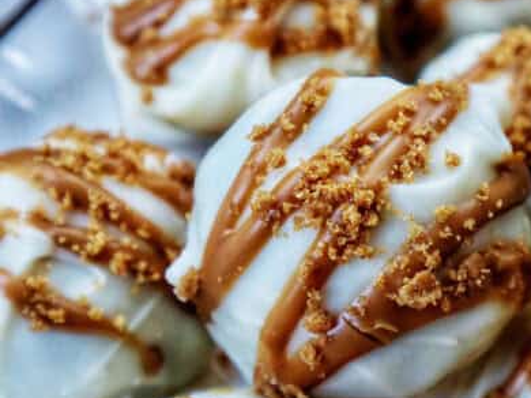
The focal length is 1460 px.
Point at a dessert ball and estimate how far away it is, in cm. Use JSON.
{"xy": [360, 239], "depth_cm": 14.7}
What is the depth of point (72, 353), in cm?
16.3
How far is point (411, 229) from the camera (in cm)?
14.7
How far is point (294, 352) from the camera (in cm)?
15.1
